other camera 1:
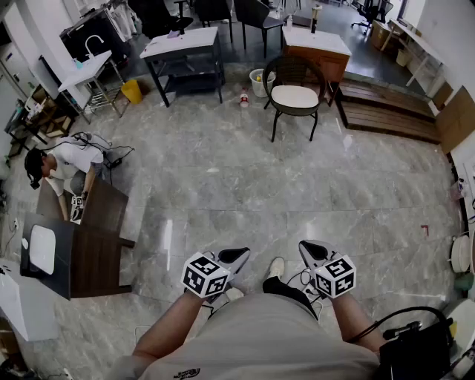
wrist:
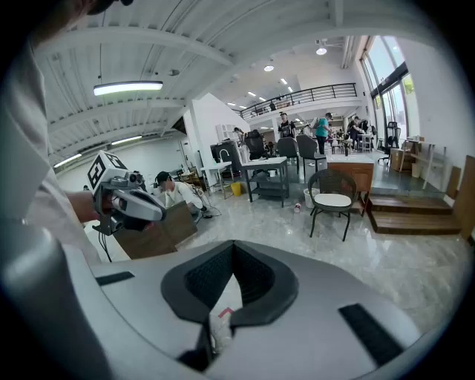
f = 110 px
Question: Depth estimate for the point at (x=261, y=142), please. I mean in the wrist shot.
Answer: 2.77 meters

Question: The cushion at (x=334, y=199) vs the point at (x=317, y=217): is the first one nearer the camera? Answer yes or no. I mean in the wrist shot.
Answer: yes

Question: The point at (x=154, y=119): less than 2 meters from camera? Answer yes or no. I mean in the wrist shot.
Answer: no

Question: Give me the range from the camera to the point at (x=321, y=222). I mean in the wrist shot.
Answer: 1.25 meters

